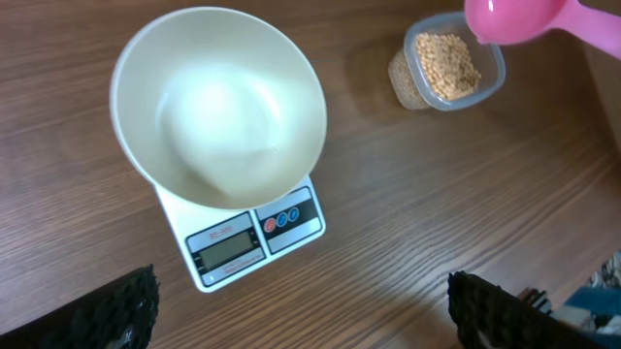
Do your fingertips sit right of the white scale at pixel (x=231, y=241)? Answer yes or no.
yes
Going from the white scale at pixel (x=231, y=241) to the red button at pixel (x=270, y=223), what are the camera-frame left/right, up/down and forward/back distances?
3.7 cm right, 1.6 cm up, 1.8 cm forward
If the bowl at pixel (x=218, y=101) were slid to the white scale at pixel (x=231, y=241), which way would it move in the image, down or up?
down
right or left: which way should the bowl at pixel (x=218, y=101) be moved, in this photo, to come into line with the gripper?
right
